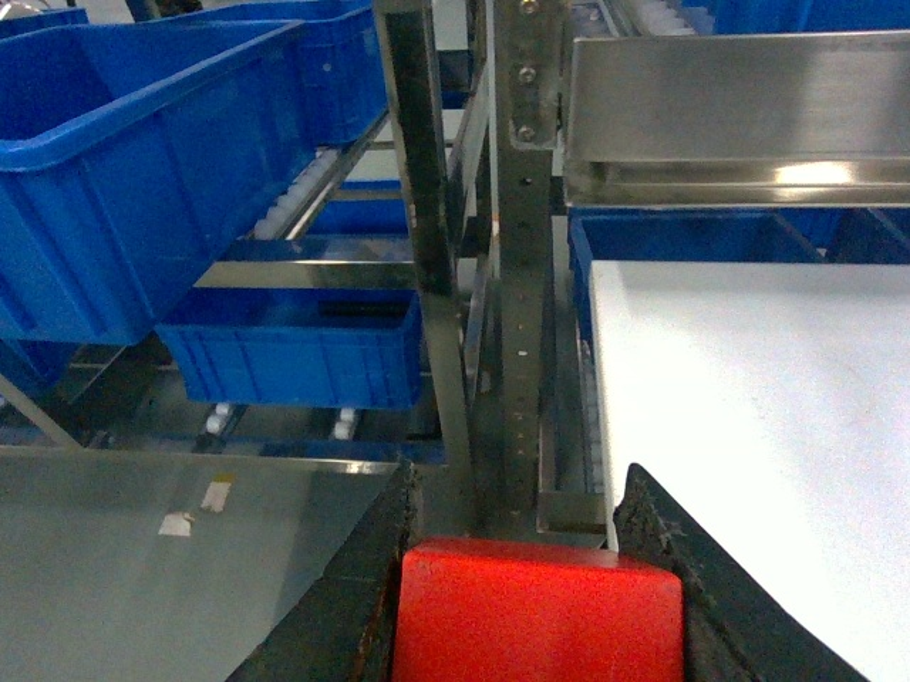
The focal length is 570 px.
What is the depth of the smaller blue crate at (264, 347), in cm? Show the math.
Physical size ≈ 41.0 cm
Edge pixels: (168, 346), (416, 350)
Size in pixels = √((416 - 168)² + (350 - 346)²) = 248 px
Depth = focal length · physical size / size in pixels = 570 · 41.0 / 248 = 94.2 cm
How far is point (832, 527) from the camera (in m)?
0.319
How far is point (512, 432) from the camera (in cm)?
87.5
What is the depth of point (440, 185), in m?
0.519
